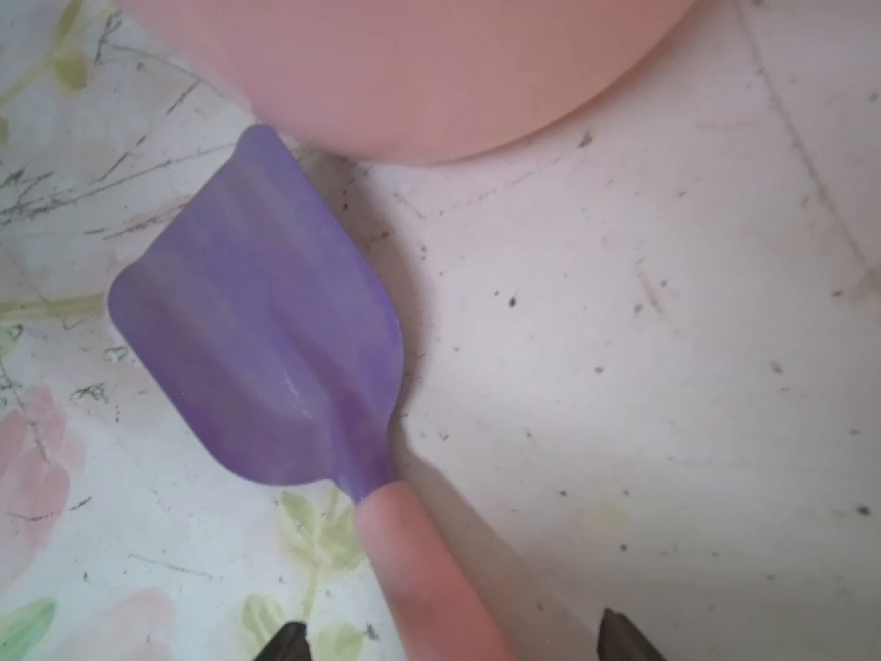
### Can the hand, opened 5 cm, get around the purple spade at (254, 317)?
a. No
b. Yes
a.

### I'm curious how long the purple spade at (254, 317) is.
a. 9.7 cm
b. 15.9 cm
c. 26.1 cm
d. 5.9 cm
a.

### Depth to the purple spade at (254, 317), please.
a. 3.7 cm
b. 7.0 cm
c. 13.2 cm
d. 2.0 cm
c.

